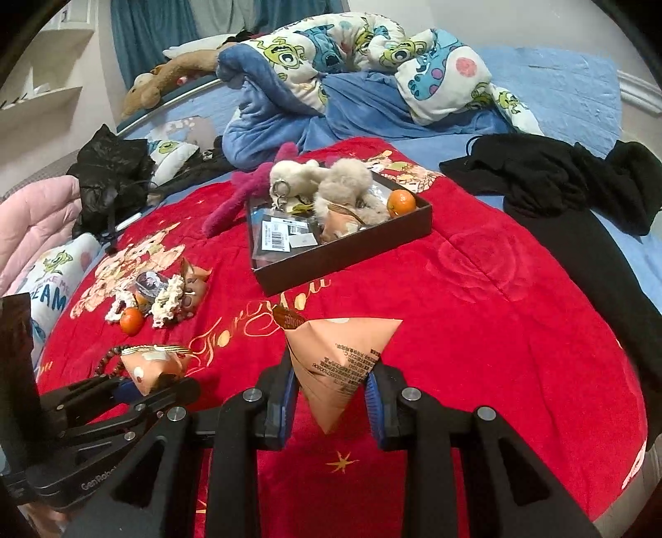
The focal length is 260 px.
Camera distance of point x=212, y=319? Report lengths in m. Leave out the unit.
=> 0.263
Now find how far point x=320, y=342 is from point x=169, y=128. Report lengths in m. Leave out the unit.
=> 1.568
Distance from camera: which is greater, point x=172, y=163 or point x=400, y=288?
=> point x=172, y=163
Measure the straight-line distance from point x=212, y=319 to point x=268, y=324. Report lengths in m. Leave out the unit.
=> 0.085
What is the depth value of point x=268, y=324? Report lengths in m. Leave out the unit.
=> 0.225
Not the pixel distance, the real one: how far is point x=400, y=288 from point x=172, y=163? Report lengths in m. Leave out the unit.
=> 1.300
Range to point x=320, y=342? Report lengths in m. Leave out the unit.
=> 0.087
